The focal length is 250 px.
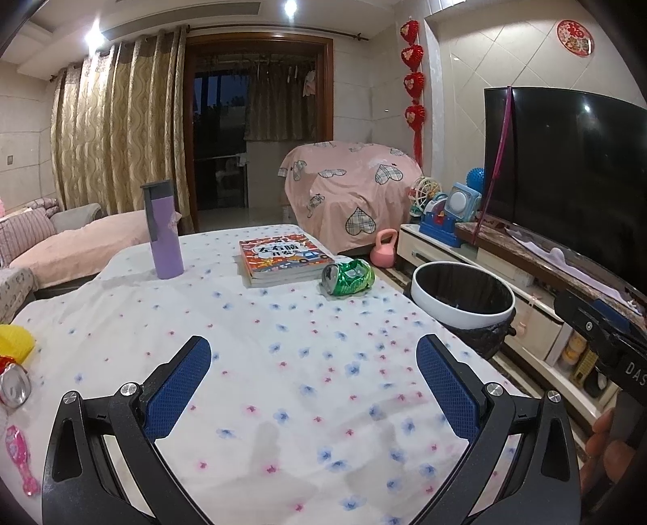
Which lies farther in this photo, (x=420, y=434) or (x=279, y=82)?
(x=279, y=82)

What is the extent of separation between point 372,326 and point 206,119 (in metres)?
3.703

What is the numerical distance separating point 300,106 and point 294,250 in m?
3.539

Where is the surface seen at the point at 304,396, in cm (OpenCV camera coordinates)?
(-0.7, 13.3, 22.5)

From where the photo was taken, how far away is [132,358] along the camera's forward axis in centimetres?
24.1

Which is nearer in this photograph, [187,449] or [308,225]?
[187,449]

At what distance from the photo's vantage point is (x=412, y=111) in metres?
1.438

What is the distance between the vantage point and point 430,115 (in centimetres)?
135.5

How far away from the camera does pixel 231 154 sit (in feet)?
10.621

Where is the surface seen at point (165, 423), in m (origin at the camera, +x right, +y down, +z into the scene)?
(-0.048, 0.053, 0.059)

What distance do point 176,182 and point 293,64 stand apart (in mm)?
2067

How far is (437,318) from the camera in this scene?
333 millimetres

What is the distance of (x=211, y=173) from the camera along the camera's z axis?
3260 millimetres

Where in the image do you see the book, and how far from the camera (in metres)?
(282, 258), 0.477 metres

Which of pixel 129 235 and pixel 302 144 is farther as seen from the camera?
pixel 302 144

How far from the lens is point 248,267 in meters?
0.449

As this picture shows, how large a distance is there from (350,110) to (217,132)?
1983 millimetres

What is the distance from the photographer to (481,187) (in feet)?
3.542

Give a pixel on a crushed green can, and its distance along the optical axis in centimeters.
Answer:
(348,277), 41.3 centimeters
